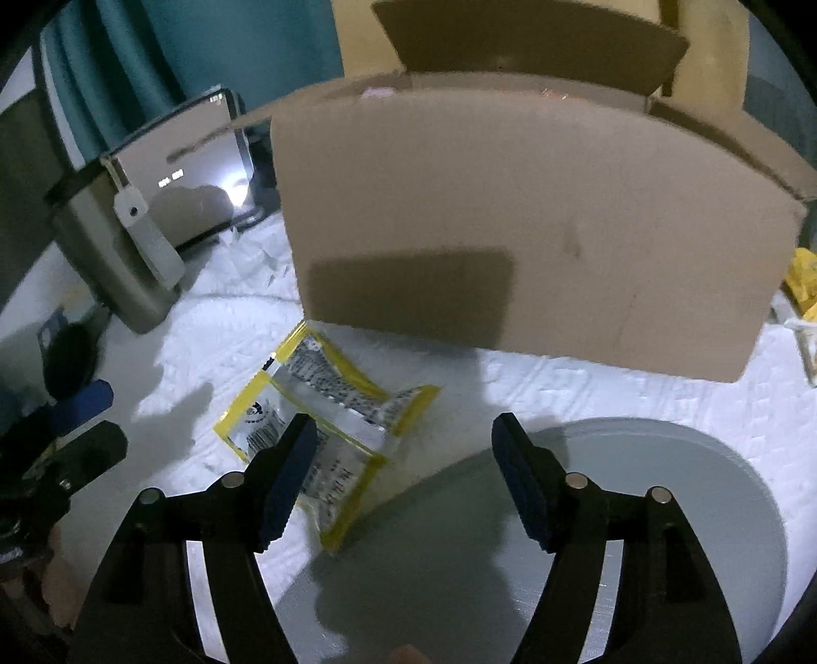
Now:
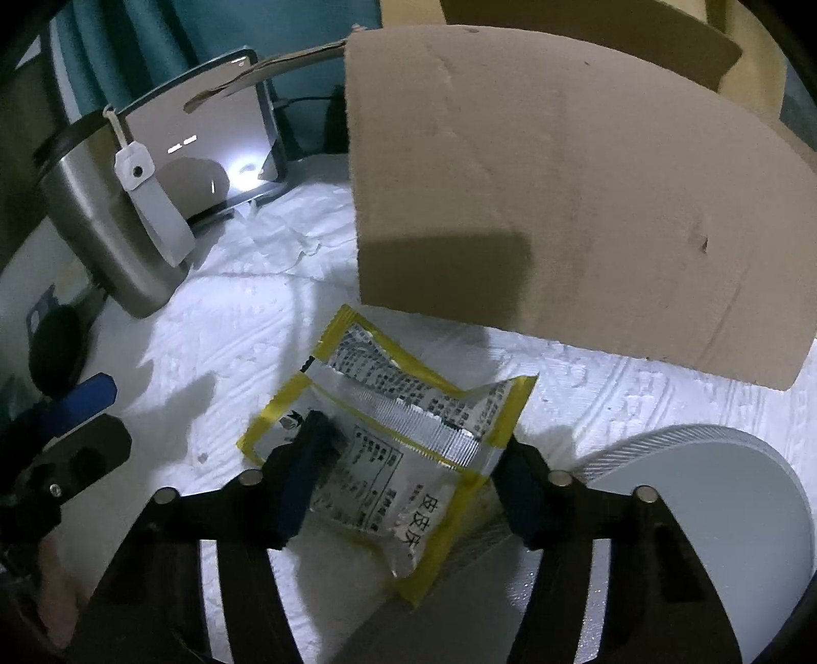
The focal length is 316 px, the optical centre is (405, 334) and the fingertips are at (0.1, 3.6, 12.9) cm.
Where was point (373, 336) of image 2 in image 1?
[322, 346]
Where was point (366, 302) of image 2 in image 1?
[311, 317]
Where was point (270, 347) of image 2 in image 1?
[245, 356]
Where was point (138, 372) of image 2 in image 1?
[141, 378]
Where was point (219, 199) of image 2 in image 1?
[207, 226]
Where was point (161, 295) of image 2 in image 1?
[158, 314]
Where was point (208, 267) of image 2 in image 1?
[197, 289]
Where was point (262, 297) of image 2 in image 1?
[239, 315]
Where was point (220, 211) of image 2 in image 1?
[207, 238]
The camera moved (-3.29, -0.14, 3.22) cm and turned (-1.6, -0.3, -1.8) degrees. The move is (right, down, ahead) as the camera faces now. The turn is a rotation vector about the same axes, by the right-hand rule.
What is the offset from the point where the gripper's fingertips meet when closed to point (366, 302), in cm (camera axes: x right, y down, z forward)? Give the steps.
Match in image 1: (311, 317)
Lens distortion: small
Corrected for the turn = (311, 317) rotated by (1.6, 0.3, 1.8) degrees = (313, 305)
Disparity in x = 313 - 366 = -53 px
Pixels from centre = 313 - 405 = -92 px
Depth = (focal length * move right - pixels from centre * move ahead) / disparity = (316 * (-3.29) - (-92) * 3.22) / (-53) = (-1039.64 - (-296.24)) / (-53) = -743.4 / (-53) = 14.0 cm
Right of the camera = (x - centre x) * depth / focal length = (366 - 405) * 14.0 / 316 = -1.7 cm
Down from the camera = (y - centre y) * depth / focal length = (302 - 334) * 14.0 / 316 = -1.4 cm
From the fingertips = (right, down, depth) - fingertips = (-1.7, -1.4, 14.0) - (0.1, 3.6, 12.9) = (-1.8, -5.0, 1.1) cm
Between the fingers? no
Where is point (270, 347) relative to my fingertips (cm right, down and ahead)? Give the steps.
Match in image 1: (245, 356)
Lens distortion: too large to triangulate
Estimated depth: about 15.6 cm
Right of the camera: about -7.1 cm
Down from the camera: about 0.7 cm
From the fingertips = (right, down, depth) - fingertips = (-7.1, 0.7, 15.6) - (0.1, 3.6, 12.9) = (-7.2, -2.9, 2.7) cm
Between the fingers? no
